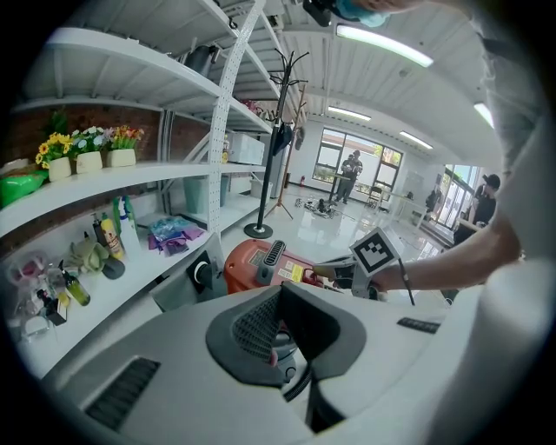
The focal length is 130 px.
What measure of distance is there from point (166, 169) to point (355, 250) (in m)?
0.667

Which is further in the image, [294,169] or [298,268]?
[294,169]

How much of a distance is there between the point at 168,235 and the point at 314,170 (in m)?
5.083

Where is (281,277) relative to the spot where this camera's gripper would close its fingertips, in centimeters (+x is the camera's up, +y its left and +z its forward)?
(-7.7, 0.4, 17.7)

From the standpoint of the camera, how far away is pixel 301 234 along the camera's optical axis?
1.434 m

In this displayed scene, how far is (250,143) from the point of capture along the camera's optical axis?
1084 millimetres

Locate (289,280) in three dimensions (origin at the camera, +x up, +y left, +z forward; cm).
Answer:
(-13.7, -2.4, 28.8)

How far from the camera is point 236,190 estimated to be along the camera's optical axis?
2067mm

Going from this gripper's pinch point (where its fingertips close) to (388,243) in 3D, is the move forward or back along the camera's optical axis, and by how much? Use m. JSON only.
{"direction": "forward", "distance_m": 0.058}

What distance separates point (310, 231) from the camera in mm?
1544

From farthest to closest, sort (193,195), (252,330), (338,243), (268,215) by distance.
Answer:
(268,215)
(338,243)
(193,195)
(252,330)

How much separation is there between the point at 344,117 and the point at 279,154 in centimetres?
371.6

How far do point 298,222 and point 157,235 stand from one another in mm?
1493

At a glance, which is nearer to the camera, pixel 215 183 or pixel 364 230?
pixel 215 183

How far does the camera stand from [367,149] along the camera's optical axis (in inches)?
162.99

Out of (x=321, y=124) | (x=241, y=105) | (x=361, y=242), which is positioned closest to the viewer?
(x=361, y=242)

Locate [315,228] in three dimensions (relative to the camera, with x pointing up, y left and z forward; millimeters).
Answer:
(-89, -473, 1659)

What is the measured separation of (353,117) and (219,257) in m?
5.492

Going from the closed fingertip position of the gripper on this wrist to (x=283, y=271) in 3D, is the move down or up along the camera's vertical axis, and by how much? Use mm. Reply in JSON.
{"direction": "down", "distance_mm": 69}

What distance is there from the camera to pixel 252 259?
12.36 inches

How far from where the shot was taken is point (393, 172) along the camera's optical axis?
13.767 ft

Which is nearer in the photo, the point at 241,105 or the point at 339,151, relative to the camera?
the point at 241,105

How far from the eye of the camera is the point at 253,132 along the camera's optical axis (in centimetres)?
142.4

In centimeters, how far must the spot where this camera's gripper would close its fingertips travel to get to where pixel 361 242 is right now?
16.2

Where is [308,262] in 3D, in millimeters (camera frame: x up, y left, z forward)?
(-118, -85, 364)

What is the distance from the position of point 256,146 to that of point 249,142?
14.3 centimetres

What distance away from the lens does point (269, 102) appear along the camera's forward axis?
7.348ft
